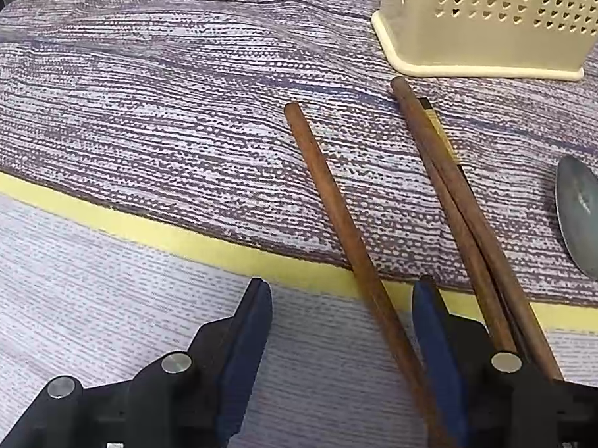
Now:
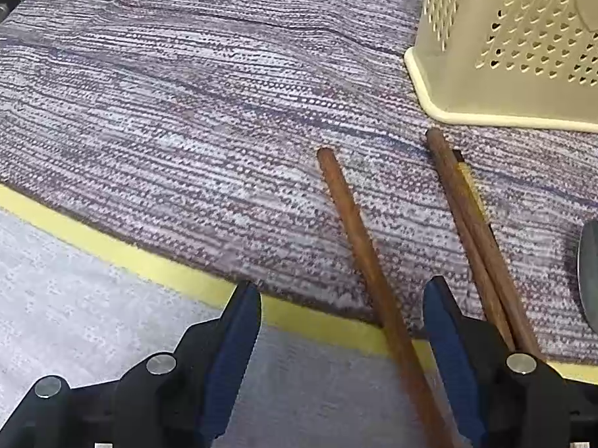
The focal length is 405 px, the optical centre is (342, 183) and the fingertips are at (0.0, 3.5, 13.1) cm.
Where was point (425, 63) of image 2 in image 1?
[391, 23]
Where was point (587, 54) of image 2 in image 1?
out of view
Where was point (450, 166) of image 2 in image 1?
[417, 113]
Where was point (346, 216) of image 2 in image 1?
[313, 165]
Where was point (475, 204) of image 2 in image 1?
[444, 148]
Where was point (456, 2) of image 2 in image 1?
out of view
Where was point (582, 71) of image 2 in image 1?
[548, 15]
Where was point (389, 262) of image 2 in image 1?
[358, 206]
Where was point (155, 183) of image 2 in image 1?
[131, 149]
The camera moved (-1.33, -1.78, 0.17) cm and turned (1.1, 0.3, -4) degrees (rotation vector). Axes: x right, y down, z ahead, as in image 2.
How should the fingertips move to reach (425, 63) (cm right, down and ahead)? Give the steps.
In image 1: (391, 23)
Lens distortion: too large to triangulate
Depth ≈ 20.5 cm
Right of the camera ≈ 4.4 cm
Down from the camera ≈ -6.4 cm
Offset = (right, down, depth) - fingertips = (4.4, -6.4, 20.5) - (0.0, 3.5, 13.1) = (4.4, -9.9, 7.4) cm
Between the fingers? no
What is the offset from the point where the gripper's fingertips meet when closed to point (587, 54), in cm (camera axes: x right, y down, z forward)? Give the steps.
In image 1: out of view, so can't triangulate
Depth ≈ 16.8 cm
Right of the camera ≈ 12.2 cm
Down from the camera ≈ -6.4 cm
Offset = (right, down, depth) - fingertips = (12.2, -6.4, 16.8) - (0.0, 3.5, 13.1) = (12.2, -9.9, 3.7) cm
Between the fingers? no
